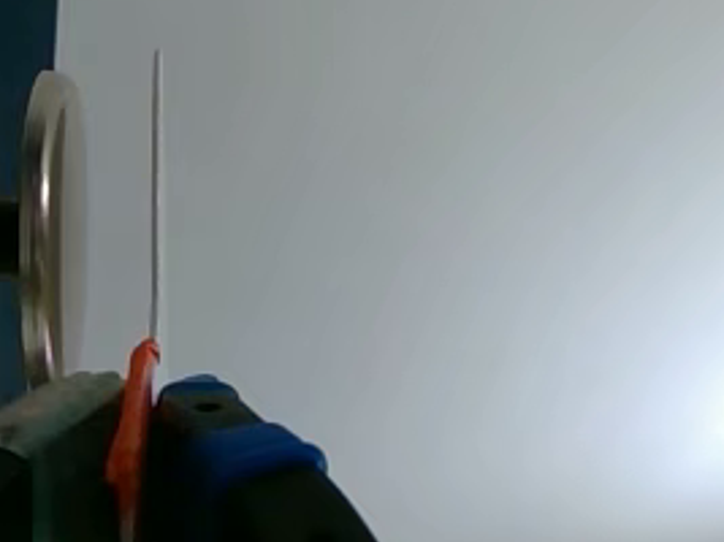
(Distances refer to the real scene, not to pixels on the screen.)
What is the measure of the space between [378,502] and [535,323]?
0.63m

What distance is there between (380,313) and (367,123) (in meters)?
0.37

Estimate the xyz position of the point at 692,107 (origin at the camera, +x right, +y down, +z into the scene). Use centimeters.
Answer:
(35.3, -17.4, 121.2)

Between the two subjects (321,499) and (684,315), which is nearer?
(321,499)

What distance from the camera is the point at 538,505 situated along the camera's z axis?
200.3cm

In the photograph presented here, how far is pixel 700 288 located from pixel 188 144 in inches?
27.99

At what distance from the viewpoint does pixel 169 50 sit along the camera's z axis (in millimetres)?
1136

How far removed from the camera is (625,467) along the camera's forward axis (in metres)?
1.88

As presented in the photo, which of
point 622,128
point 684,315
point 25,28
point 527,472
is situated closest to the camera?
point 25,28

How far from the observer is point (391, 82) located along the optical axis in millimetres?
1179

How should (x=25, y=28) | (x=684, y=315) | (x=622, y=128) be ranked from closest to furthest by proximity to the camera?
(x=25, y=28) → (x=622, y=128) → (x=684, y=315)

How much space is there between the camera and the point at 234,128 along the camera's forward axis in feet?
4.04

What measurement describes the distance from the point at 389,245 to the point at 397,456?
22.73 inches

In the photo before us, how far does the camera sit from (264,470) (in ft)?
0.34

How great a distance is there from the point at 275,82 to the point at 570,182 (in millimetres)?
380

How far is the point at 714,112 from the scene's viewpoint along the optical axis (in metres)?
1.22

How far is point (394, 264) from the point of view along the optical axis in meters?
1.43

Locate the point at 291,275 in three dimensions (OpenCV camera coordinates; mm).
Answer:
(-98, 7, 1448)

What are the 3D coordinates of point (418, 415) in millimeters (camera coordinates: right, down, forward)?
(90, 239, 1745)

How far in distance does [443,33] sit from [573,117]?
0.19 m

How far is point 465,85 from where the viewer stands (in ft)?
3.89

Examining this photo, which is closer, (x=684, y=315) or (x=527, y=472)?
(x=684, y=315)

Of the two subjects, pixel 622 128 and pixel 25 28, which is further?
pixel 622 128
